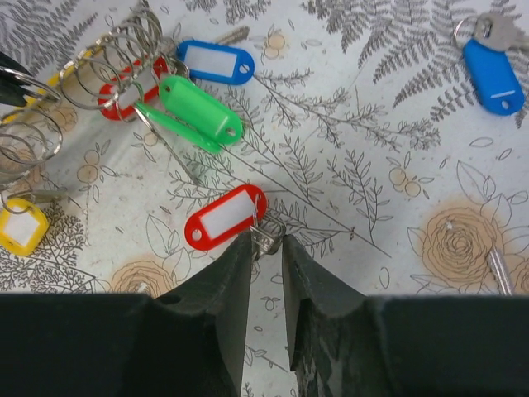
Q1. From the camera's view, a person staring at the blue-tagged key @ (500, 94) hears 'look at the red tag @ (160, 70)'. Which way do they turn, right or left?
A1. left

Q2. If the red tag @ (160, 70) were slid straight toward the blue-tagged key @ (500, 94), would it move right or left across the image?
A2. right

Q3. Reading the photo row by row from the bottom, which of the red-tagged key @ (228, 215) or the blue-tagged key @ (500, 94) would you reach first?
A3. the red-tagged key

